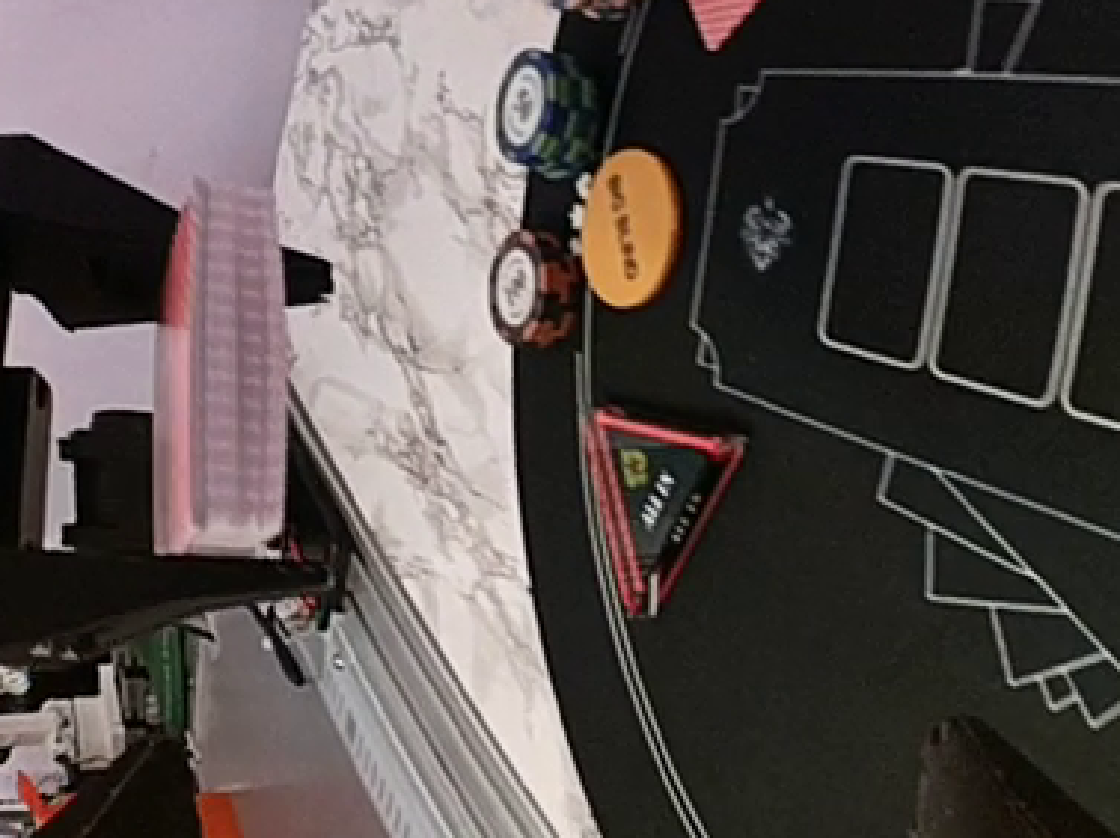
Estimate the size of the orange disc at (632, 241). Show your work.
Actual span ≈ 4.9 cm
Opposite edges: (632, 150), (632, 307)
Span in the image = 307 - 150 = 157 px
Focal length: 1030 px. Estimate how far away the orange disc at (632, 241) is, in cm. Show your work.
Distance = focal length · actual span / span in the image = 1030 · 4.9 / 157 = 32.1 cm
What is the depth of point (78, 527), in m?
0.498
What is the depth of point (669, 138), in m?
0.305
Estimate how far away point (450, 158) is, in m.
0.445
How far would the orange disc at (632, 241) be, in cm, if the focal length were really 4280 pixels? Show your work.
Distance = focal length · actual span / span in the image = 4280 · 4.9 / 157 = 133.6 cm
